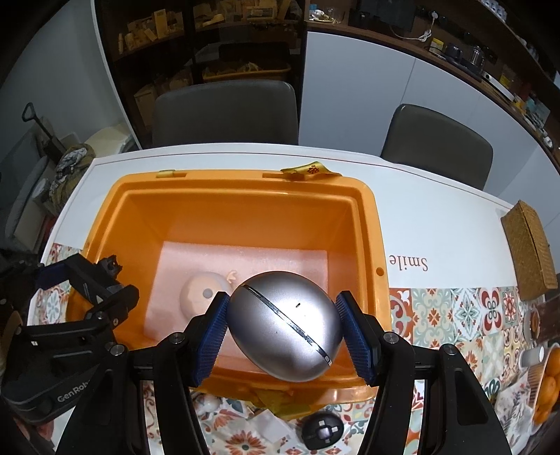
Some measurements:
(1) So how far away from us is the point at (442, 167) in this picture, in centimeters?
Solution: 42.7 centimeters
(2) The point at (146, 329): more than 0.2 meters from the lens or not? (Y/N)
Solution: Y
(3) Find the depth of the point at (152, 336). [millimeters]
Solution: 243 millimeters
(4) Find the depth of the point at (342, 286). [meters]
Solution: 0.220 meters
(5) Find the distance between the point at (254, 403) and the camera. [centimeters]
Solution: 10.9 centimeters
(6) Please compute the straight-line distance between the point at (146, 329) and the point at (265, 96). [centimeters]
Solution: 51.0 centimeters
